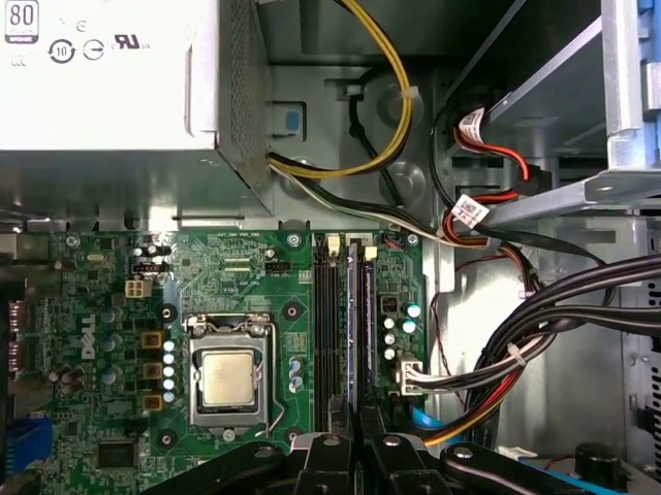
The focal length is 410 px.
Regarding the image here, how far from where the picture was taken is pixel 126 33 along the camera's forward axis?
0.355 ft

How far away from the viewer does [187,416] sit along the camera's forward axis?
0.798ft

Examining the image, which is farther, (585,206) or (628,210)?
(628,210)

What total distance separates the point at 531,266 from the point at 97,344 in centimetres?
25.5

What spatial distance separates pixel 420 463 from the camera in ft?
0.31

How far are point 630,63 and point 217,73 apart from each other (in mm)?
109

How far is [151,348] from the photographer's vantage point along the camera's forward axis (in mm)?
237

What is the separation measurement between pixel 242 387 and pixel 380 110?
0.19 meters

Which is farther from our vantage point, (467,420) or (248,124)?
(467,420)

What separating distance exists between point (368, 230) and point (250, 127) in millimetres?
110

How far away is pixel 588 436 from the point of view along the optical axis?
27.2 cm

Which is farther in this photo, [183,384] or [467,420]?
[183,384]

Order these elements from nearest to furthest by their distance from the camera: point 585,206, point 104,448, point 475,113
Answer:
point 585,206, point 475,113, point 104,448

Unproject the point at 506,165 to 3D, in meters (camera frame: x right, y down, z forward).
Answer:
(0.114, -0.056, 0.262)

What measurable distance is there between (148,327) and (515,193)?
0.704 feet

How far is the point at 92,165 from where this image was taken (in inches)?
4.88

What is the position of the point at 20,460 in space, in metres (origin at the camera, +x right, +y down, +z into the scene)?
(-0.166, 0.112, 0.217)

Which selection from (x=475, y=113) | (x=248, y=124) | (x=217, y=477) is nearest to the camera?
(x=217, y=477)

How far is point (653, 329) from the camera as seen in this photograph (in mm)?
160

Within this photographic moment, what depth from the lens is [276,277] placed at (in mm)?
249

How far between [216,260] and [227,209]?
0.130 ft

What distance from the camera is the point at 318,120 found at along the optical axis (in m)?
0.26

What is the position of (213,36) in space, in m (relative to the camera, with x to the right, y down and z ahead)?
(-0.031, -0.058, 0.109)
